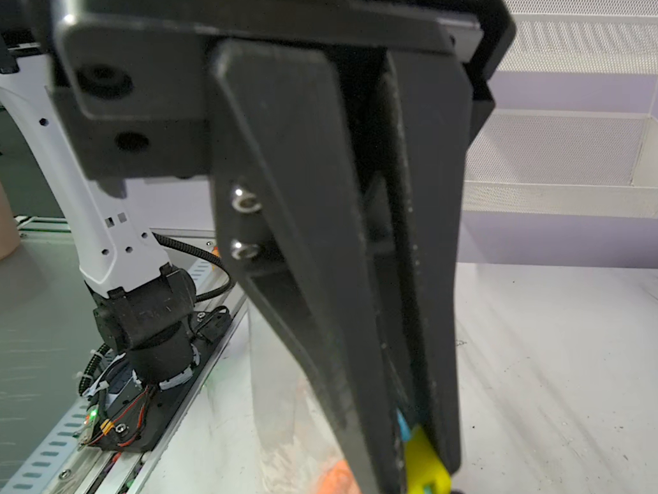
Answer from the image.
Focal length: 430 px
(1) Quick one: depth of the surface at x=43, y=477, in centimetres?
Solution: roughly 49.2cm
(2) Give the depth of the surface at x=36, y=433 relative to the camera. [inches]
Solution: roughly 21.2in
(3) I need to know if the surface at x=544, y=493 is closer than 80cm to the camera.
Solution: yes
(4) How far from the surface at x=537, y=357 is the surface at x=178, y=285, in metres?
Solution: roughly 0.423m
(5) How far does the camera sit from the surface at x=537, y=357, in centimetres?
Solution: roughly 49.8cm
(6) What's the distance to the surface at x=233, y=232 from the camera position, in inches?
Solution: roughly 4.5in
